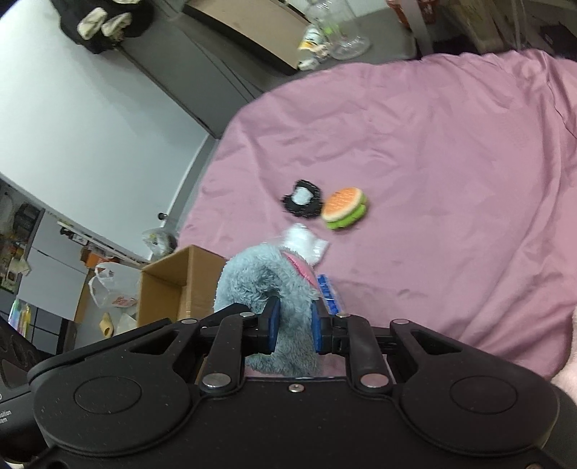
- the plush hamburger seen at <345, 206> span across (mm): 60
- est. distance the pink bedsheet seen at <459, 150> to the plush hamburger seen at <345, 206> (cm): 17.6
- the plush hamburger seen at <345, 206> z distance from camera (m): 0.329
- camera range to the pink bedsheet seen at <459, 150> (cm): 29.6
